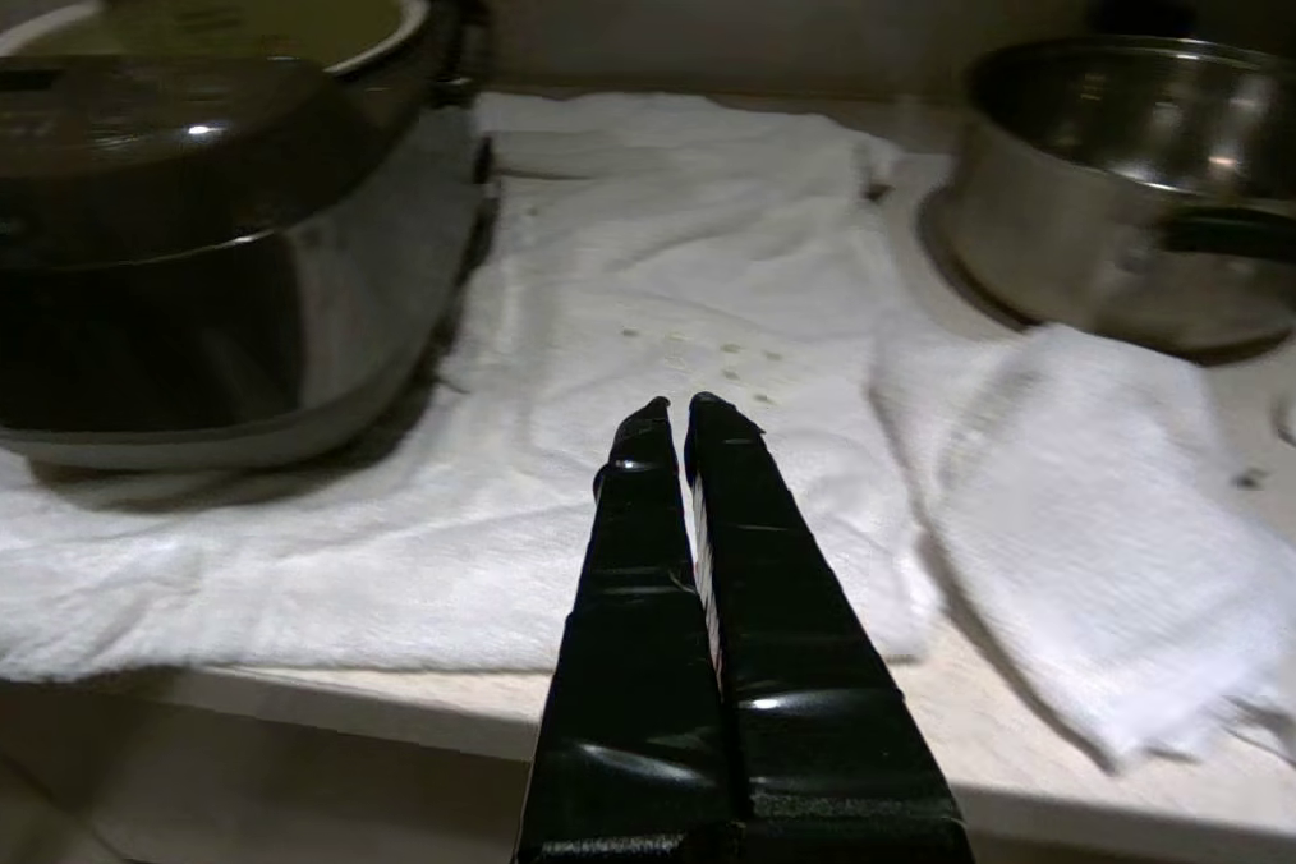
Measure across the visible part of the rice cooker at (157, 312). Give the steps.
Actual size ≈ 17.1 cm
Edge pixels: (129, 58), (174, 467)
Size in the image = sqrt((174 - 129)^2 + (467 - 58)^2) = 411 px
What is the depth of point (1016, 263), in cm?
50.5
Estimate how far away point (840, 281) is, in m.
0.550
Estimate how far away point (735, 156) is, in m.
0.642
